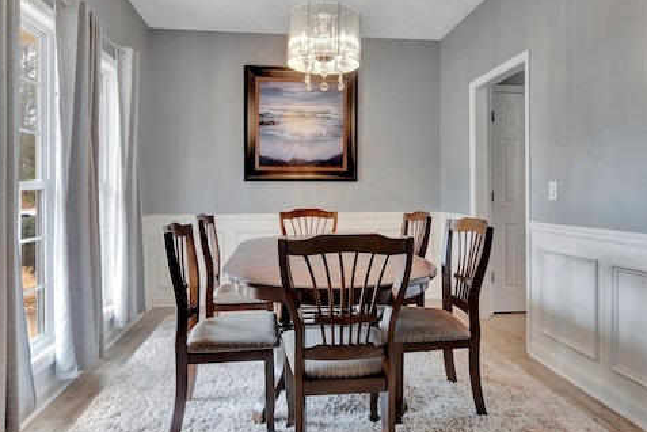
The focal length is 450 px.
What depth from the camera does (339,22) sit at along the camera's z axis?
8.68 feet

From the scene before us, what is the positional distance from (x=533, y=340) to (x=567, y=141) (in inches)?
53.1

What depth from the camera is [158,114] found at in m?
4.32

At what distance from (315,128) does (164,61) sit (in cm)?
160

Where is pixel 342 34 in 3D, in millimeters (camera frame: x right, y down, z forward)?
(115, -1094, 2651)

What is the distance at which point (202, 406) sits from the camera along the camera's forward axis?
2343mm

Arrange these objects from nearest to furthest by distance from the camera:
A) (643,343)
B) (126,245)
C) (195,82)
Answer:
(643,343) → (126,245) → (195,82)

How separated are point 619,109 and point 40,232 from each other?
3202mm

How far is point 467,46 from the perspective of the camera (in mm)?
3983

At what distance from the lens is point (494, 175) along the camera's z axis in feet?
13.3

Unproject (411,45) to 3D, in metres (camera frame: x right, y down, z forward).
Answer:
(0.92, -1.78, 4.58)

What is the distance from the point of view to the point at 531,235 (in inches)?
121

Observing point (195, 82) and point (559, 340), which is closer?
point (559, 340)

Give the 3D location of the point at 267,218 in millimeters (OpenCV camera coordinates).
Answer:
(-552, 14, 4458)

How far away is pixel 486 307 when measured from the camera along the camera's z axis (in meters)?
4.07

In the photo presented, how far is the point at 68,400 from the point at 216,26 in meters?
3.31

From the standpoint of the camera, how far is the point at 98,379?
8.92 feet

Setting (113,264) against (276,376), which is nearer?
(276,376)

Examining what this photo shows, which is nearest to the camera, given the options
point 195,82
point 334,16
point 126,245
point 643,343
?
point 643,343

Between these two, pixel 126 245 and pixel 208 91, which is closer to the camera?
pixel 126 245

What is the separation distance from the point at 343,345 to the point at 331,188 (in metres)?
2.93

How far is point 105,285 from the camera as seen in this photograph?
341 centimetres

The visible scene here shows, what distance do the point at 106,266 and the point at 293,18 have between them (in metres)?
2.29
